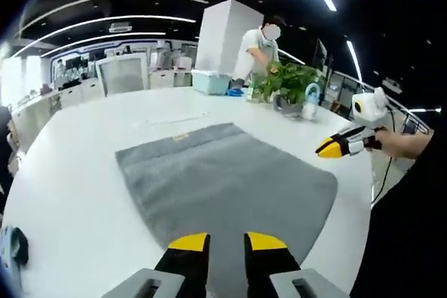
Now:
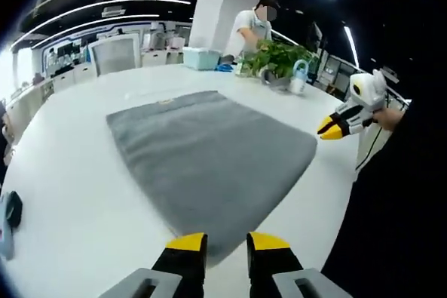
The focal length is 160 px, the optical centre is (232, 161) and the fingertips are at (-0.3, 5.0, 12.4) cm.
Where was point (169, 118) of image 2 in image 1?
[184, 157]
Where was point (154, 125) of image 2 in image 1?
[169, 167]
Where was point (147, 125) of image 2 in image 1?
[161, 167]
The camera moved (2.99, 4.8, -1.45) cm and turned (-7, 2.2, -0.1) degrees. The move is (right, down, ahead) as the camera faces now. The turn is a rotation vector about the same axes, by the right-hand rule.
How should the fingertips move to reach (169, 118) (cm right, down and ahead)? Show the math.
In image 1: (184, 157)
Lens distortion: too large to triangulate
Depth: about 30.8 cm
Right of the camera: about -13.2 cm
Down from the camera: about -9.0 cm
Offset = (right, down, depth) - fingertips = (-13.2, -9.0, 30.8) - (-0.3, 5.0, 12.4) = (-12.9, -14.0, 18.4) cm
Between the fingers? no
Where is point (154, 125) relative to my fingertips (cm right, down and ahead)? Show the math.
In image 1: (169, 167)
Lens distortion: too large to triangulate
Depth: about 27.8 cm
Right of the camera: about -14.9 cm
Down from the camera: about -6.9 cm
Offset = (right, down, depth) - fingertips = (-14.9, -6.9, 27.8) - (-0.3, 5.0, 12.4) = (-14.6, -11.9, 15.4) cm
Between the fingers? no
